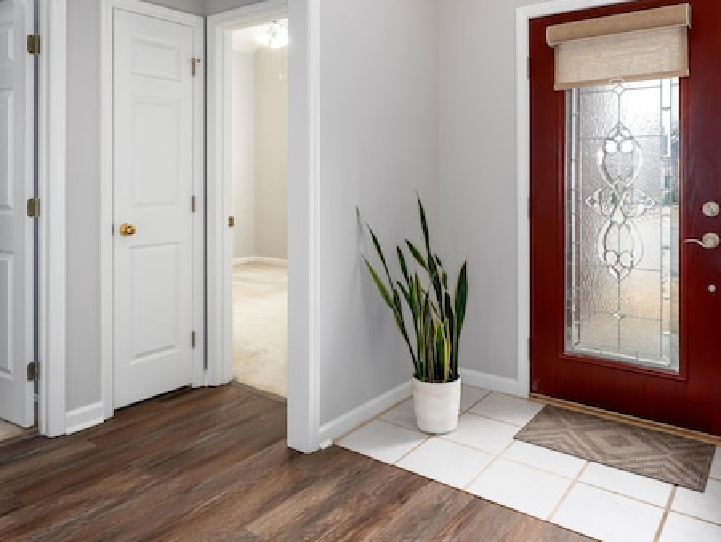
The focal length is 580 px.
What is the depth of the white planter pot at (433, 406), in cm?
262.7
